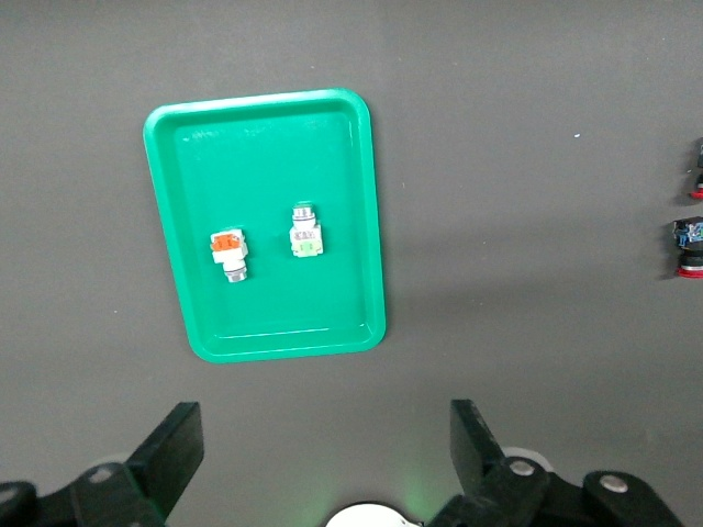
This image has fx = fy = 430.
Q1. Could you estimate how far the spot at pixel column 176, row 333 is from the camera, in metres? Digits only.
A1. 0.594

Q2. The spot at pixel column 107, row 294 closer than 1 meter to the lens? True or false?
A2. True

Q3. Say whether the spot at pixel column 348, row 22 is located less than 0.24 meters from the camera that shot this. True or false?
A3. False

Q4. Give me the direct distance from the spot at pixel column 348, row 22 to the spot at pixel column 320, row 148. Use metres. Digits only.
A4. 0.144

